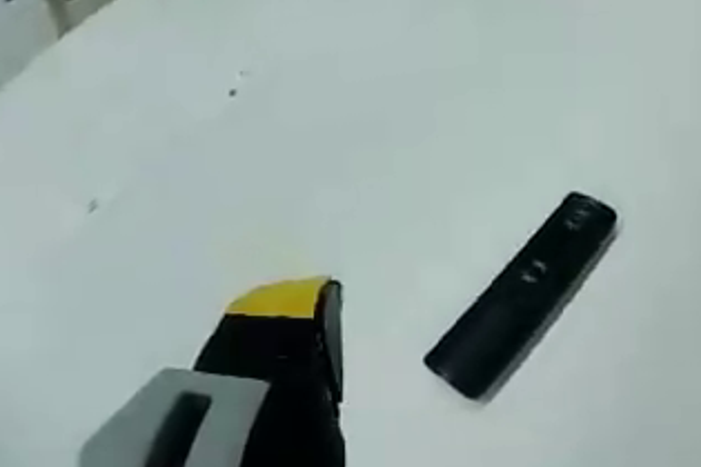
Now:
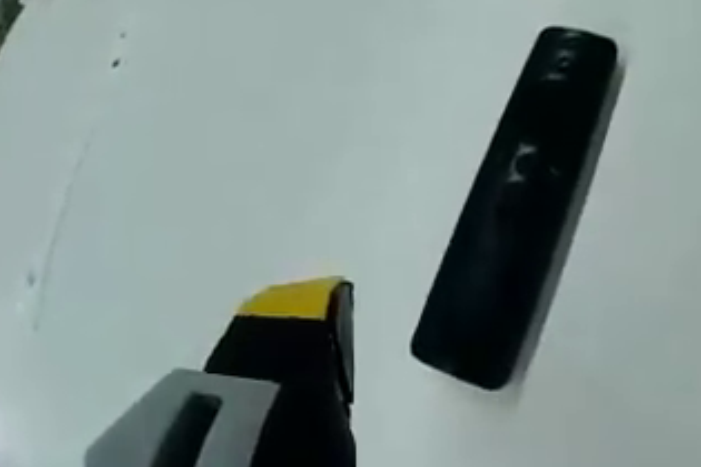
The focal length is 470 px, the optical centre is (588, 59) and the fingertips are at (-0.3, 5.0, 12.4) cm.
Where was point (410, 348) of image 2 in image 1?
[423, 359]
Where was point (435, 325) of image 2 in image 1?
[445, 350]
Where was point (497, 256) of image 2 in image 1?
[499, 321]
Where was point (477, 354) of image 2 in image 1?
[469, 374]
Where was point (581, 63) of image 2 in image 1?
[590, 221]
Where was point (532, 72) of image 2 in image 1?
[556, 218]
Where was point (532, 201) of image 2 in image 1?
[531, 301]
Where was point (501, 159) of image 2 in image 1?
[519, 266]
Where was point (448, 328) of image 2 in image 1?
[453, 353]
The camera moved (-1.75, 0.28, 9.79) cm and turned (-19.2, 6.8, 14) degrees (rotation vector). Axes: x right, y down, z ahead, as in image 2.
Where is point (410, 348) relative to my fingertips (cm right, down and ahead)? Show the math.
Match in image 1: (423, 359)
Lens distortion: too large to triangulate
Depth ≈ 13.5 cm
Right of the camera ≈ -6.3 cm
Down from the camera ≈ 10.2 cm
From the fingertips = (right, down, depth) - fingertips = (-6.3, 10.2, 13.5) - (-0.3, 5.0, 12.4) = (-6.0, 5.2, 1.1) cm
Would the fingertips close on that exact spot? no
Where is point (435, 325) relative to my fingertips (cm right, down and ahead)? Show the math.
Match in image 1: (445, 350)
Lens distortion: too large to triangulate
Depth ≈ 13.8 cm
Right of the camera ≈ -5.3 cm
Down from the camera ≈ 9.3 cm
From the fingertips = (right, down, depth) - fingertips = (-5.3, 9.3, 13.8) - (-0.3, 5.0, 12.4) = (-5.0, 4.3, 1.4) cm
Would the fingertips close on that exact spot? no
